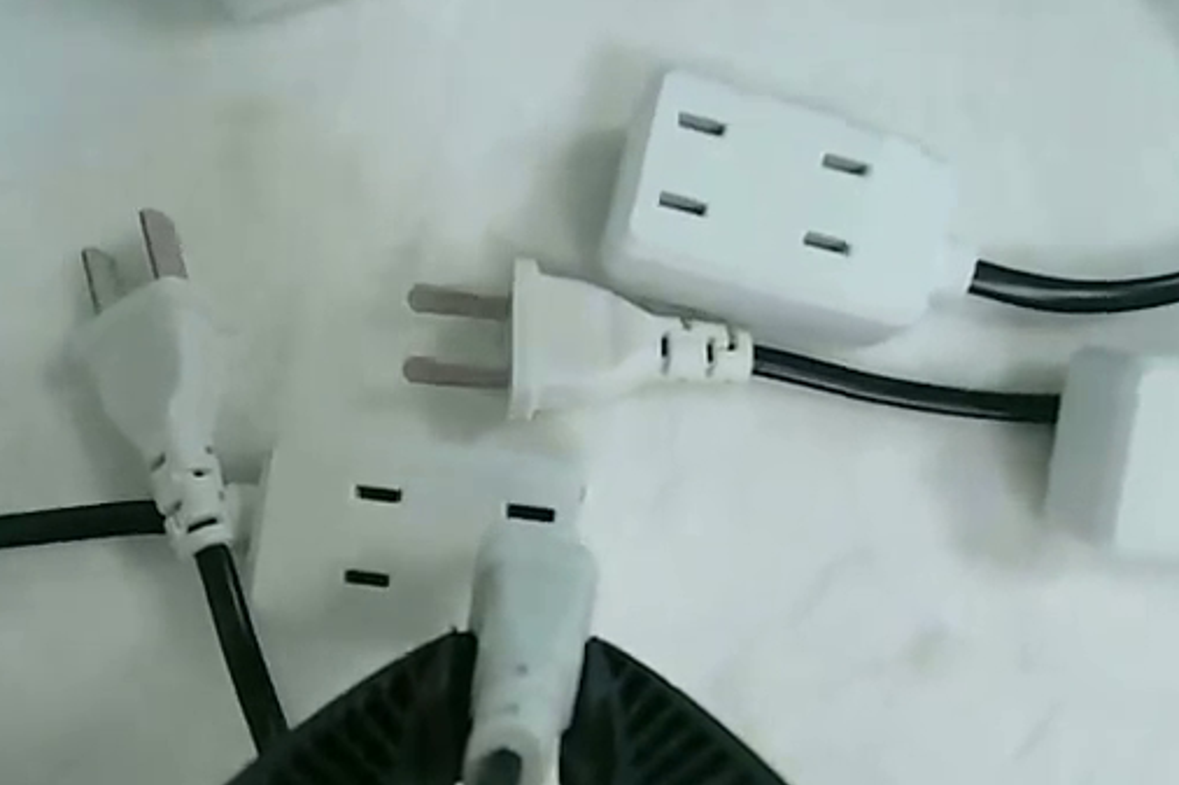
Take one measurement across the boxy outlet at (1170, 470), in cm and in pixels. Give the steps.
Actual size ≈ 3.0 cm
Edge pixels: (1167, 559), (1175, 357)
Size in the image = √((1175 − 1167)² + (559 − 357)²) = 202 px
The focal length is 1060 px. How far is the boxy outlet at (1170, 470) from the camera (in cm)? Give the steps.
Depth = focal length × actual size / size in the image = 1060 × 3.0 / 202 = 15.7 cm
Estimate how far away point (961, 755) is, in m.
0.17
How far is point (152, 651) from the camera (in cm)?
17.4
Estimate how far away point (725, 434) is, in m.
0.18
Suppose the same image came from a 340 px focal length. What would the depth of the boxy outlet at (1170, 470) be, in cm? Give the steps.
Depth = focal length × actual size / size in the image = 340 × 3.0 / 202 = 5.0 cm
